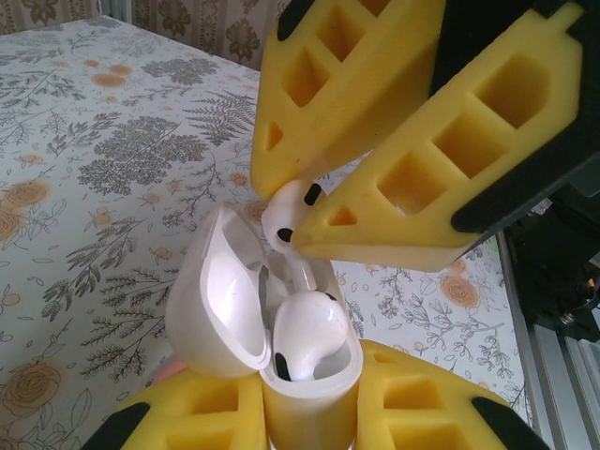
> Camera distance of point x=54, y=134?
37.0 centimetres
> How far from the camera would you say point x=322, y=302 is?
7.2 centimetres
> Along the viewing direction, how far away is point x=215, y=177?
38.3 centimetres
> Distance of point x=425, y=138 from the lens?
6.7 centimetres
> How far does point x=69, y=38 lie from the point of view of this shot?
54.4 centimetres
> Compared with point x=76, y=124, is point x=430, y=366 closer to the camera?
yes
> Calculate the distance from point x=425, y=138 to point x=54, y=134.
41.8 centimetres
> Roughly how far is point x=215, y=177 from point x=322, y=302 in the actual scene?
33.2 centimetres
